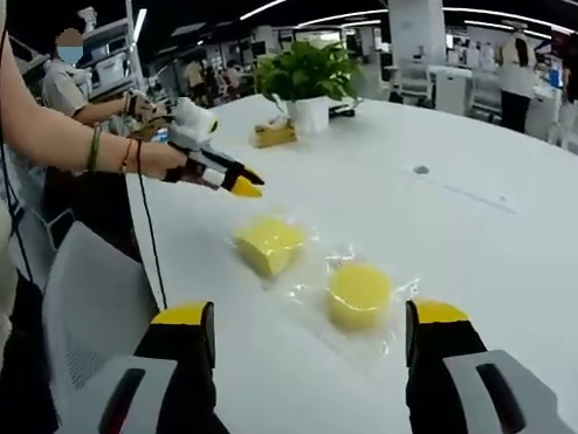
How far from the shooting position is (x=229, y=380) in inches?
9.51

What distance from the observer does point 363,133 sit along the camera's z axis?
0.756 meters

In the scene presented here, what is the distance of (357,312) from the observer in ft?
0.842

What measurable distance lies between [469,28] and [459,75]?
328.4 centimetres

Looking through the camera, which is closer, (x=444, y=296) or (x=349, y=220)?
(x=444, y=296)

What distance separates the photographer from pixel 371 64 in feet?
14.503

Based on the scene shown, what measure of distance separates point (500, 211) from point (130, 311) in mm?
679

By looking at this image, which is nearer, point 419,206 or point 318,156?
point 419,206

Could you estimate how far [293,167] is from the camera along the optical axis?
0.638m

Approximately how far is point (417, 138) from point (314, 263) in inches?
22.09

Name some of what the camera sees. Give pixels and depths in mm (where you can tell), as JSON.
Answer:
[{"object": "round block", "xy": [359, 294], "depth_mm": 268}, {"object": "white worktop", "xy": [542, 259]}, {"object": "square block", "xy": [268, 243], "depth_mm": 363}, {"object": "potted plant", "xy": [305, 77], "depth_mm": 660}]

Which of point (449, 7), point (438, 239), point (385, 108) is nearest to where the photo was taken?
point (438, 239)

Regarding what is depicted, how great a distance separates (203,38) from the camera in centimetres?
445.7

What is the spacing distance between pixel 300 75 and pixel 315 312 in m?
0.627

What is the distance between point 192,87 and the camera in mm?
4908

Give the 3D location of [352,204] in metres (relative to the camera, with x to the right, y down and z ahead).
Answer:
(0.123, -0.024, 0.469)

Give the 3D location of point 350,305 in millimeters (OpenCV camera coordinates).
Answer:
(67, 102, 261)

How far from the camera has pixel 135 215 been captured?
593mm
